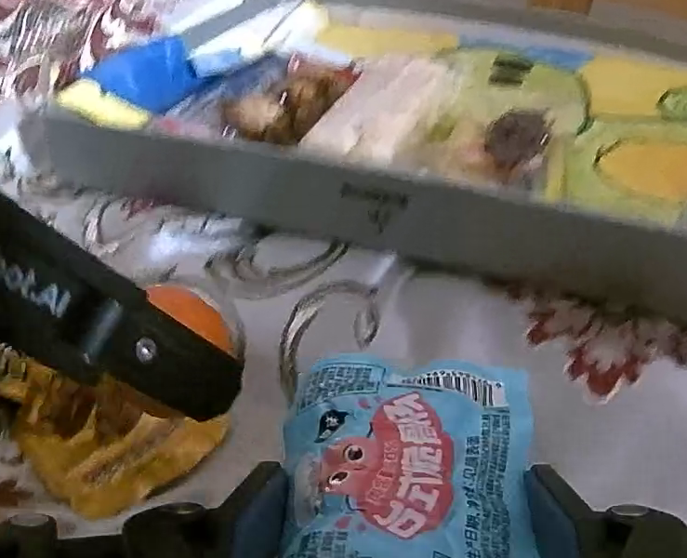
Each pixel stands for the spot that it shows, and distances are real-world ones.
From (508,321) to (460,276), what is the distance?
1.00 inches

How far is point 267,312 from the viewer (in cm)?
23.0

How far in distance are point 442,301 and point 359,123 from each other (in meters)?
0.079

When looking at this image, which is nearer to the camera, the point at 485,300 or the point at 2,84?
the point at 485,300

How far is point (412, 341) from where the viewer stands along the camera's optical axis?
0.222 m

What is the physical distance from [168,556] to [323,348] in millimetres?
144

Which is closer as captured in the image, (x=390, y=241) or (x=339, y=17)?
(x=390, y=241)

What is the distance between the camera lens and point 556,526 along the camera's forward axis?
10.5cm

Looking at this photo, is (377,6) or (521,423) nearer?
(521,423)

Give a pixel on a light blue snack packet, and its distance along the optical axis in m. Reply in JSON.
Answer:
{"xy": [400, 511], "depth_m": 0.125}

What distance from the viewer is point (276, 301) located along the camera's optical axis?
23.2 cm

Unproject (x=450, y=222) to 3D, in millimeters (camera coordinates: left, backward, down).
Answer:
(-34, -222, -18)

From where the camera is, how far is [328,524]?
12.4cm

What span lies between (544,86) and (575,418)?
241 mm

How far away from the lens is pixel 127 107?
0.322m

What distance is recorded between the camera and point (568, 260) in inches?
8.31

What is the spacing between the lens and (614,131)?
12.94 inches

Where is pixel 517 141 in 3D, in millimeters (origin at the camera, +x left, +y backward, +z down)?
(-68, -265, -55)
